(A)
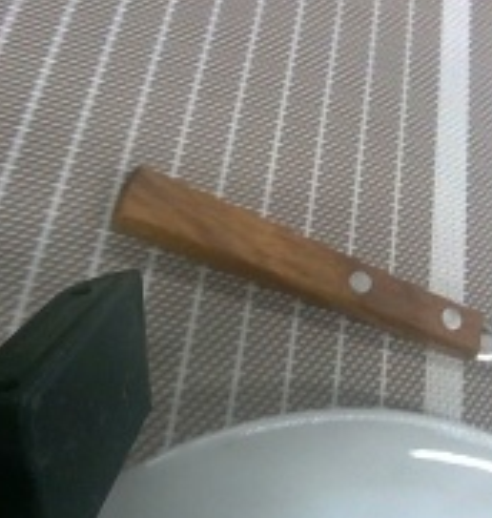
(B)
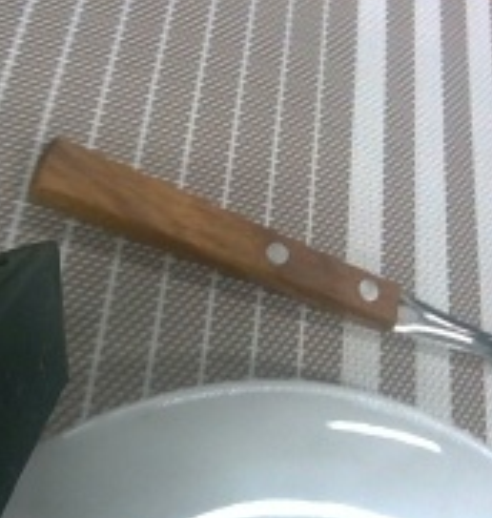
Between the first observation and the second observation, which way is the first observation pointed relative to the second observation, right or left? Left.
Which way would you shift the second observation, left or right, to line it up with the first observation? Right.
